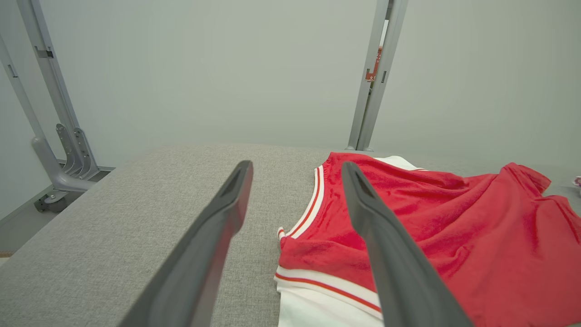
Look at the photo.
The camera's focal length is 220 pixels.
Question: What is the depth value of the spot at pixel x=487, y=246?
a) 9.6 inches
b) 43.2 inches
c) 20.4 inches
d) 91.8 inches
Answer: a)

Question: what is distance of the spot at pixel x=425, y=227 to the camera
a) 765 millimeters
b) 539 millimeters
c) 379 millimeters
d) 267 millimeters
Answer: d)

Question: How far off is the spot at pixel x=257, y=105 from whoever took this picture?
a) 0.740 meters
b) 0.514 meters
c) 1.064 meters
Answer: a)

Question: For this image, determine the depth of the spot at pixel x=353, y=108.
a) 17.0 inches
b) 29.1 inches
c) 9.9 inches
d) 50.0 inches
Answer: b)

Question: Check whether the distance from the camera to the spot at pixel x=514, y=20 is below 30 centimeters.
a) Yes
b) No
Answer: b)

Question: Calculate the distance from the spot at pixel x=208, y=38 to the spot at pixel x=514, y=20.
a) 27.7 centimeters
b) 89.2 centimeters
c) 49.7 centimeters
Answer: b)

